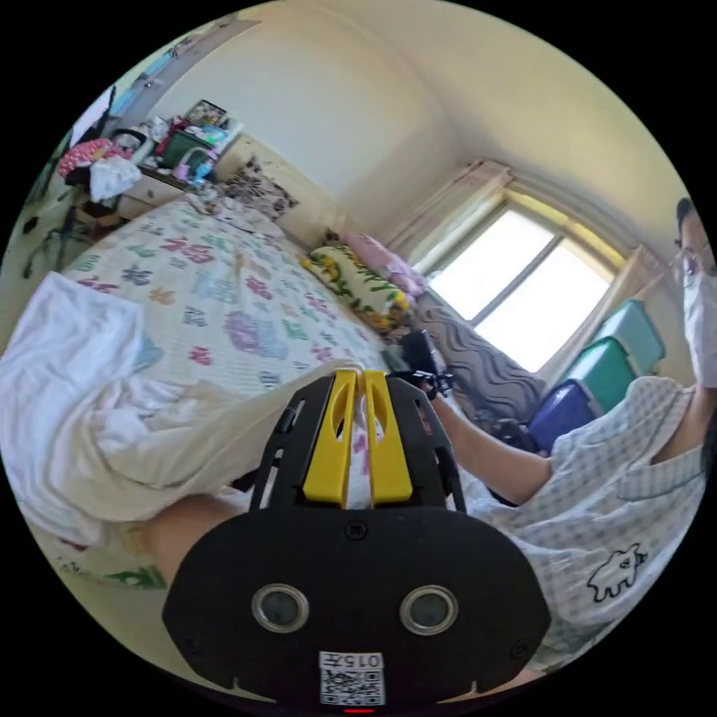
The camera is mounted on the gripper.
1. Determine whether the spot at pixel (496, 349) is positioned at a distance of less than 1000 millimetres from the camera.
nope
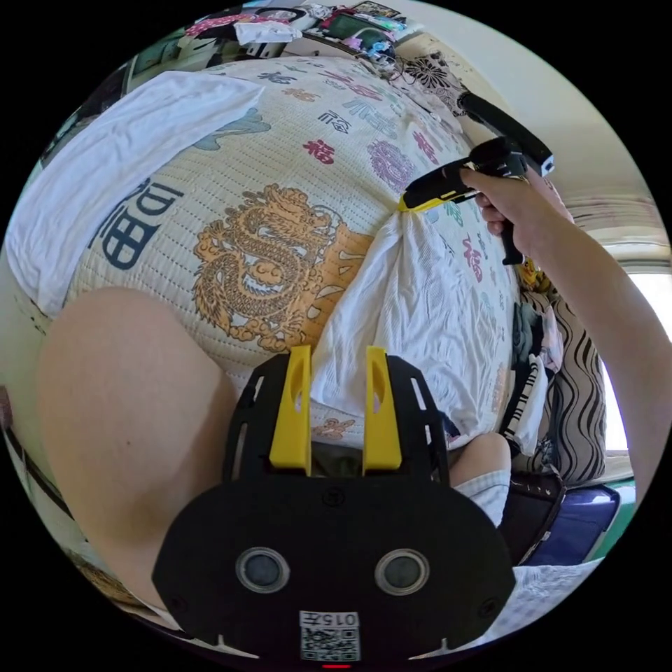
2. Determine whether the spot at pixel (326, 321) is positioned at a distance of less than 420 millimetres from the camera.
yep
